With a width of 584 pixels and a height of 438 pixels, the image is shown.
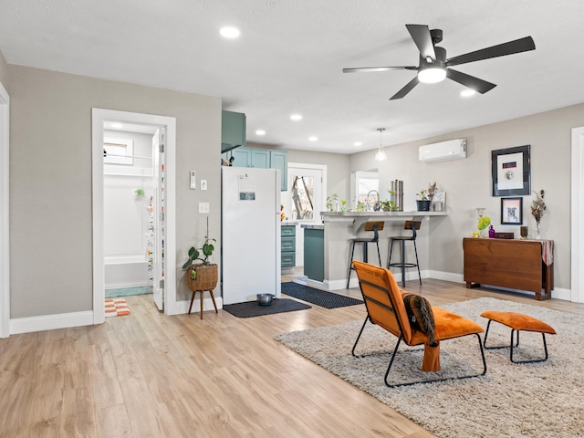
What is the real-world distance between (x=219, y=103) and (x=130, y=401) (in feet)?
10.6

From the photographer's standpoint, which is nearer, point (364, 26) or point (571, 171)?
point (364, 26)

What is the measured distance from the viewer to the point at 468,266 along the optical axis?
19.3 ft

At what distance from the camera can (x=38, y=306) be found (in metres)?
3.66

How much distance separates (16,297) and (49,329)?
40 cm

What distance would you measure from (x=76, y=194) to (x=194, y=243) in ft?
4.12

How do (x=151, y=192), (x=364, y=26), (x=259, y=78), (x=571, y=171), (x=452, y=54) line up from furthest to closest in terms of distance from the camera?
(x=151, y=192)
(x=571, y=171)
(x=259, y=78)
(x=452, y=54)
(x=364, y=26)

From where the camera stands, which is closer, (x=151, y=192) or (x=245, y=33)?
(x=245, y=33)

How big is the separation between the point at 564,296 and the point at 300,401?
173 inches

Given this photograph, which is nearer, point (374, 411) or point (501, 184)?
point (374, 411)

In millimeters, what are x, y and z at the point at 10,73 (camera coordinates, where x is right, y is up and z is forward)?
(-2503, 1294, 3541)

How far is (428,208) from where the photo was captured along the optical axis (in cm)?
659

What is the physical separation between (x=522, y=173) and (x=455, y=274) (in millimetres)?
1843

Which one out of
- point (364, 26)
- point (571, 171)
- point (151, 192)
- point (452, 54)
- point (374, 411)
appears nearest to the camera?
point (374, 411)

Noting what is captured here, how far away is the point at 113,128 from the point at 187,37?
3.65 m

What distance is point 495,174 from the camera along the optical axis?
5.82m

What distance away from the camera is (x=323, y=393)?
7.82ft

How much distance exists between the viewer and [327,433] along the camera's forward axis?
6.39 ft

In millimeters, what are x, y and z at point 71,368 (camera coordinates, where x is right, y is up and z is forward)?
(-1542, -1044, 2787)

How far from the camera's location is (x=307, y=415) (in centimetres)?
213

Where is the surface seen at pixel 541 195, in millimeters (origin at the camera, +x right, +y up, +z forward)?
(3309, 309, 5281)

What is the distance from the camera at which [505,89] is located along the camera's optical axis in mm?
4320

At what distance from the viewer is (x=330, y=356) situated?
9.76 feet
